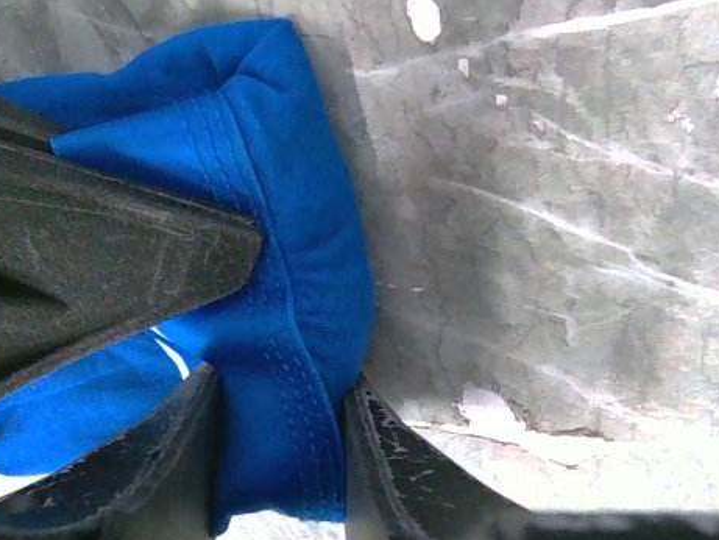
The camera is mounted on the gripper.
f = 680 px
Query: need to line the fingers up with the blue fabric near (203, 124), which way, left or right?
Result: Left
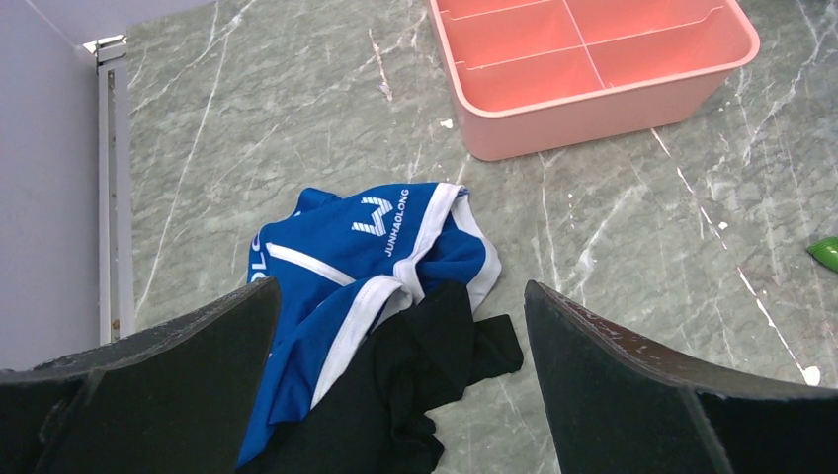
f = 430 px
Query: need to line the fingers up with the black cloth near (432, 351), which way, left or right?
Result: Right
